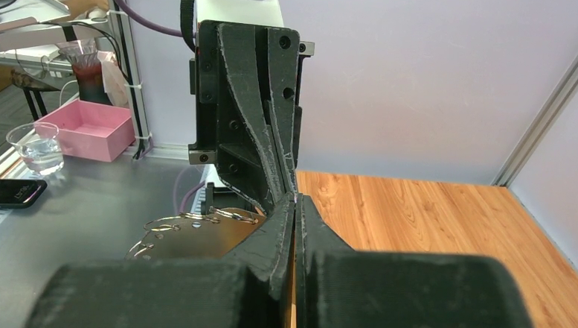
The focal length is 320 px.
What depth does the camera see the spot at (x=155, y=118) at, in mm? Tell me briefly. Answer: Somewhere near 807 millimeters.
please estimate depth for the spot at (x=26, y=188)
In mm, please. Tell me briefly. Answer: Looks like 662 millimeters.
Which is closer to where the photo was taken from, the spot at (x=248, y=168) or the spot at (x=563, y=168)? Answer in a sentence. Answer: I'd say the spot at (x=248, y=168).
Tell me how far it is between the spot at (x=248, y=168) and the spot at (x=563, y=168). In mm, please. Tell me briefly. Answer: Estimated: 880 millimeters.
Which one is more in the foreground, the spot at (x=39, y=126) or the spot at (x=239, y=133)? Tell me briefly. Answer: the spot at (x=239, y=133)
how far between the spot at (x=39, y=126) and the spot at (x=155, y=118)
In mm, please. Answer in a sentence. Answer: I get 245 millimeters.
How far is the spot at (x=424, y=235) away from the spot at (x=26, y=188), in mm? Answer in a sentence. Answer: My estimate is 853 millimeters.
